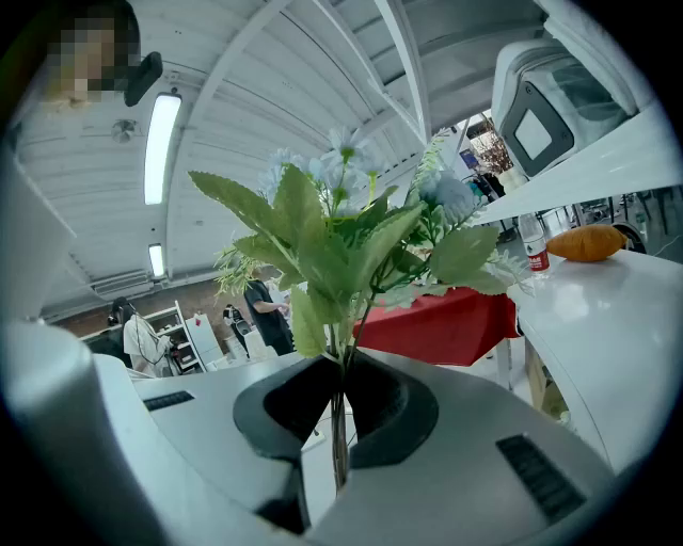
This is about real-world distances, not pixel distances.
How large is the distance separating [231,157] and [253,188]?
2.554 ft

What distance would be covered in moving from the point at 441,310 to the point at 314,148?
8.695 feet

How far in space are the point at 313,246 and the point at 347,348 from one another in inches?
2.59

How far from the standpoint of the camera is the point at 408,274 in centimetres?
9.6

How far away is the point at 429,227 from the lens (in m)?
0.095

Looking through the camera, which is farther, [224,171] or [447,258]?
[224,171]

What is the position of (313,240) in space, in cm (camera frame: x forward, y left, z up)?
(9.1, 1.7, 1.7)

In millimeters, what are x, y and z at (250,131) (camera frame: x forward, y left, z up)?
(1375, 1068, 1606)

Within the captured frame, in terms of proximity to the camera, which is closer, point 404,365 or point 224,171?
point 404,365

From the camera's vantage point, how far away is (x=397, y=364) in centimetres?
7.8

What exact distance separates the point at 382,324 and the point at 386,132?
121.56 inches

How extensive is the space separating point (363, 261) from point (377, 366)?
58 millimetres

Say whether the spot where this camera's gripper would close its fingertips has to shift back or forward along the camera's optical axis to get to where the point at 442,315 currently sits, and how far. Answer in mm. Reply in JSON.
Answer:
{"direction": "forward", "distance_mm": 456}

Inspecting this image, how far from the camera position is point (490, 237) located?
8.1cm

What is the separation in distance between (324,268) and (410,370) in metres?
0.071

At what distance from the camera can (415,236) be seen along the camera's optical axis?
9.6cm

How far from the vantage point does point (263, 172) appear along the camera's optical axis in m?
2.102

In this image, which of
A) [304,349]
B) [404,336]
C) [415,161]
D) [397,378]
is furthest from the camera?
[415,161]

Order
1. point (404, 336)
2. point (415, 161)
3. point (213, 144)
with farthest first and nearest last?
point (415, 161) → point (213, 144) → point (404, 336)

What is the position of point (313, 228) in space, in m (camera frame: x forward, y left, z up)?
(0.089, 0.016, 0.023)

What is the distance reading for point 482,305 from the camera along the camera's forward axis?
1.556 ft

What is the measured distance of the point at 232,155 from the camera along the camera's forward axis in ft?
5.074

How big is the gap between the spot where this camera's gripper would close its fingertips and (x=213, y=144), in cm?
238.8

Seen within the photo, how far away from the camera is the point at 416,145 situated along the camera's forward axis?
9.130 ft

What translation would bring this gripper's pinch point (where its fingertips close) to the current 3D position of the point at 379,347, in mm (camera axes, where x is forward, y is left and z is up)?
(624, -188, -324)

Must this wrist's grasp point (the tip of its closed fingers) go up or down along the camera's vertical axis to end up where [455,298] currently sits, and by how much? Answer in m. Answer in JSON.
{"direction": "down", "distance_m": 0.058}

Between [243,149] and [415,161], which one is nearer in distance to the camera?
[243,149]
